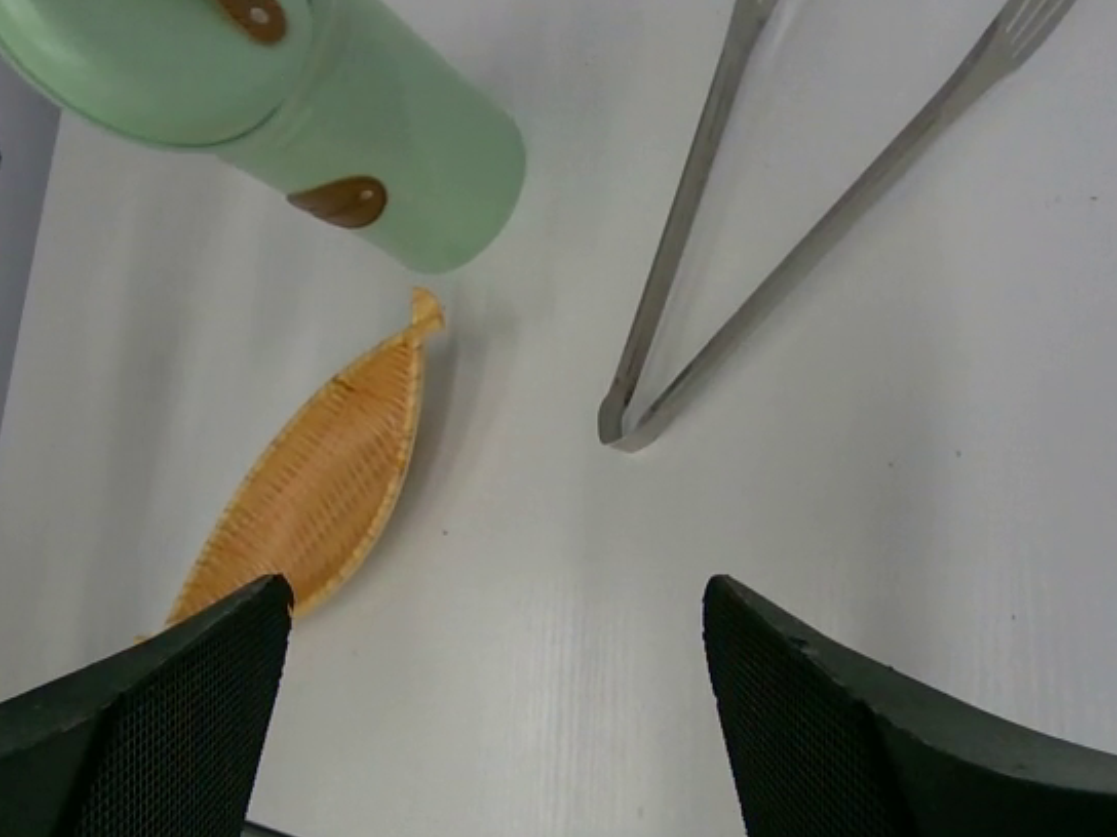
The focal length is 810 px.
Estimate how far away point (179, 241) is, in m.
0.651
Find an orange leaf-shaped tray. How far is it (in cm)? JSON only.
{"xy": [309, 513], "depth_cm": 48.8}
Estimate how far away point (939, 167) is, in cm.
32.5
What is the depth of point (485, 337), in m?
0.446
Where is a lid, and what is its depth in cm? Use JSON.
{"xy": [167, 58], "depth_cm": 28.3}
